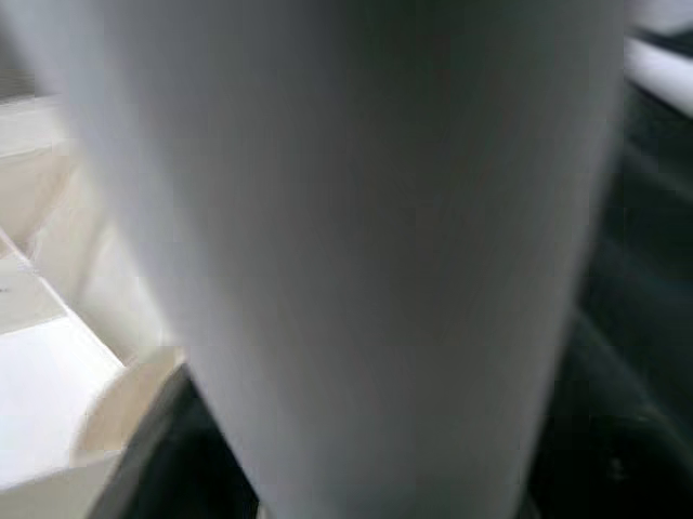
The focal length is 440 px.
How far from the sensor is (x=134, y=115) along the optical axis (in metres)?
0.049

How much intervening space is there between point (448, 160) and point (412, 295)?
0.052 feet

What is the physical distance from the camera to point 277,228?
0.161 feet

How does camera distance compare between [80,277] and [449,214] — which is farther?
[80,277]

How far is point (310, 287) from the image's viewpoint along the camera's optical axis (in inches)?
2.02

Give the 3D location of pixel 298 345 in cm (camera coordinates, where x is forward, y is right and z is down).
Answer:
(5.5, -0.6, 1.2)

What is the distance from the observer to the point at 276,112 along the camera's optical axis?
44mm

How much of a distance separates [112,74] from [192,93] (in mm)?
10

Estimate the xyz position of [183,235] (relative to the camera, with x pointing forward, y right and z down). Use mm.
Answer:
(54, -20, -2)

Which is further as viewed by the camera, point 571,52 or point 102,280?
point 102,280

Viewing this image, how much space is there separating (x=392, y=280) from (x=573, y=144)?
0.087ft

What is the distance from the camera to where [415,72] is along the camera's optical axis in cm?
4.2

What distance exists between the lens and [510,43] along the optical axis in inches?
1.67

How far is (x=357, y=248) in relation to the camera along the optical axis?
4.9cm

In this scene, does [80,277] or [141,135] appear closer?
[141,135]

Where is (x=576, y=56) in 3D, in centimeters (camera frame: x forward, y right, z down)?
(4.7, 2.5, -2.2)

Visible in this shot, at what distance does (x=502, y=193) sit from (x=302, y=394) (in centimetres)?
3.6

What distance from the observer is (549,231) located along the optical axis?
0.174ft

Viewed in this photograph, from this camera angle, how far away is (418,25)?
1.58 inches

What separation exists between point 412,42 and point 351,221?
0.73 inches

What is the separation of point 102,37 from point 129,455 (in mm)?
54
